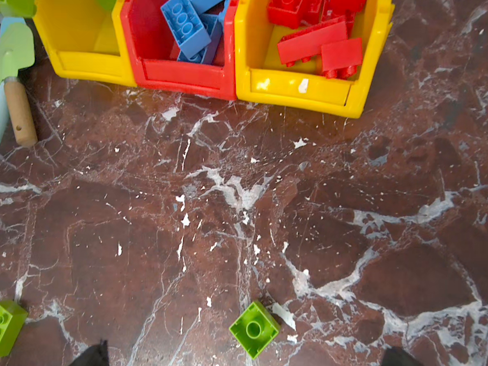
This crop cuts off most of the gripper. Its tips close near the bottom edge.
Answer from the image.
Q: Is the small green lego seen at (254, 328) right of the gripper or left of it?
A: Right.
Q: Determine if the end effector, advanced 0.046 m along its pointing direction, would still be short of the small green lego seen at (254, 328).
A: Yes.
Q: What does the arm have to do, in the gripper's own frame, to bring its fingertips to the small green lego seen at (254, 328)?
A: Right by 0.014 m, then down by 0.117 m, then forward by 0.109 m.
